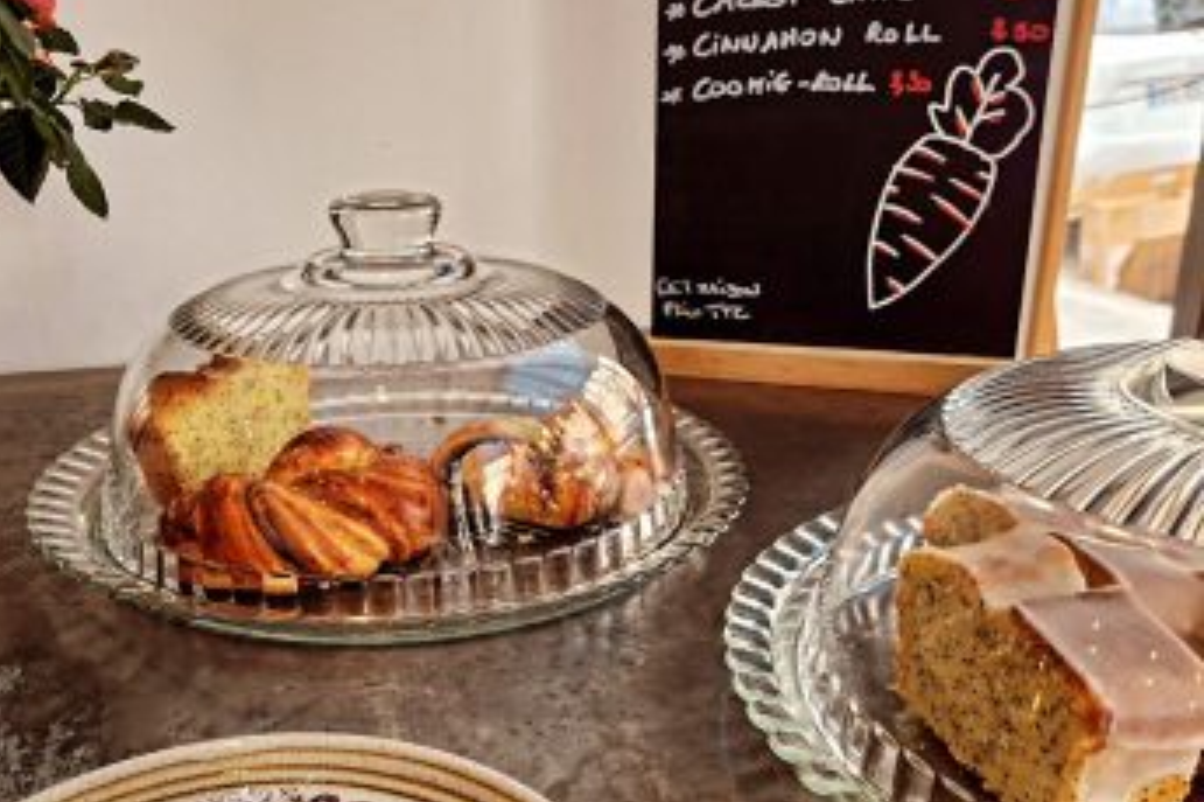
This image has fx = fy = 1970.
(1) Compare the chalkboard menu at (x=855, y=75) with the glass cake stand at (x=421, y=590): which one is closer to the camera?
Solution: glass cake stand
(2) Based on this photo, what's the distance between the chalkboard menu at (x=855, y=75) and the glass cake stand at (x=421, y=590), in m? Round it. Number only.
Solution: 0.43
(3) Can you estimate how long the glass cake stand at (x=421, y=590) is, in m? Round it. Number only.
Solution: 0.32
